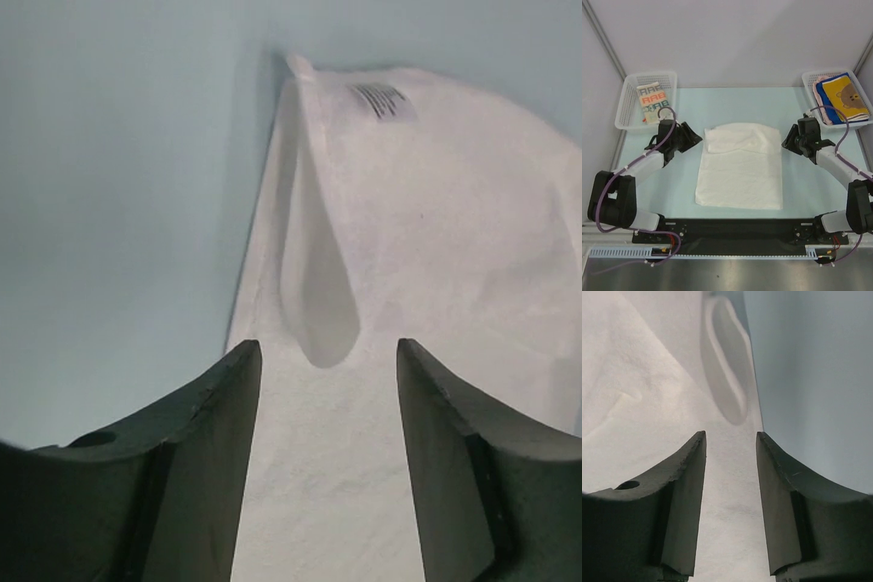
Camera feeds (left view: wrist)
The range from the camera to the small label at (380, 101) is 23.8 centimetres.
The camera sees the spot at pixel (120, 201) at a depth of 19.3 centimetres.
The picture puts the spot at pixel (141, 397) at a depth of 20.5 centimetres.
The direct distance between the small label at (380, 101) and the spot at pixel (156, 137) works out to 11.4 centimetres.
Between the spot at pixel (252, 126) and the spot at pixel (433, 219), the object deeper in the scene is the spot at pixel (433, 219).
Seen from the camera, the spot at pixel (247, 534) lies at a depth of 23.8 centimetres.
